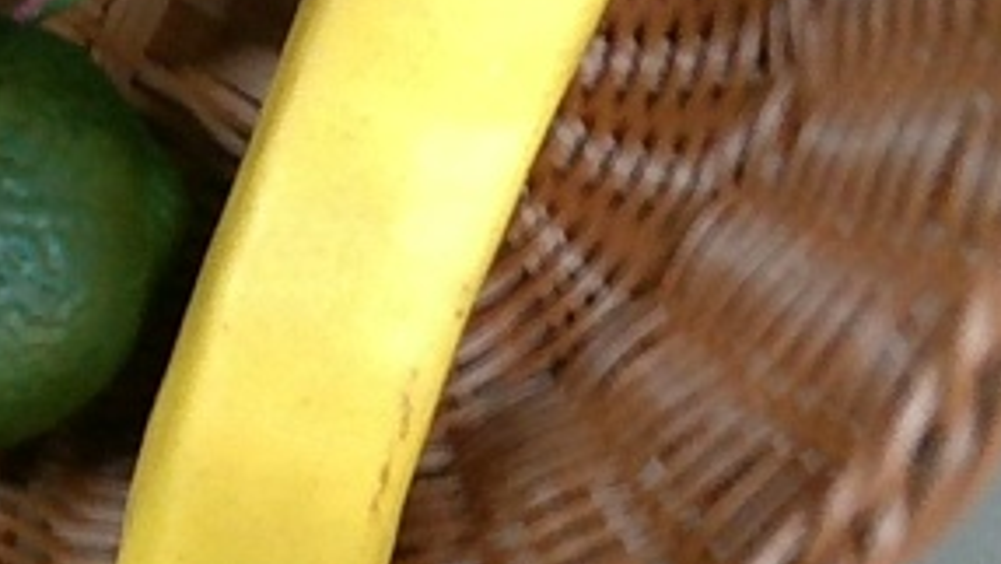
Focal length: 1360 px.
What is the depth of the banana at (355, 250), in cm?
16.8
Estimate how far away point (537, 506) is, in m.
0.20
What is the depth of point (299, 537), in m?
0.17
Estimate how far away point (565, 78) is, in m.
0.17
